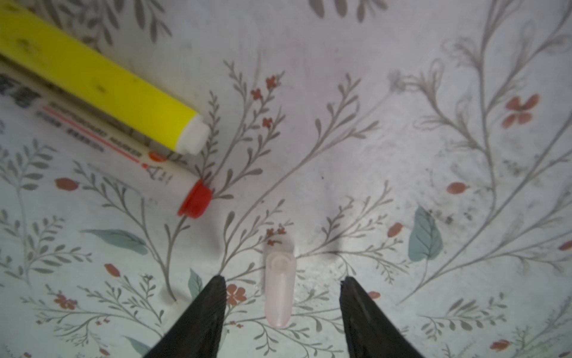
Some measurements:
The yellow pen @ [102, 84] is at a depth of 6.0 centimeters.
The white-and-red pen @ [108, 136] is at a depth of 6.8 centimeters.
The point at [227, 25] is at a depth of 6.6 centimeters.
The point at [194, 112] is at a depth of 7.0 centimeters.
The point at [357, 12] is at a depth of 6.4 centimeters.
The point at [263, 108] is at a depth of 7.6 centimeters.
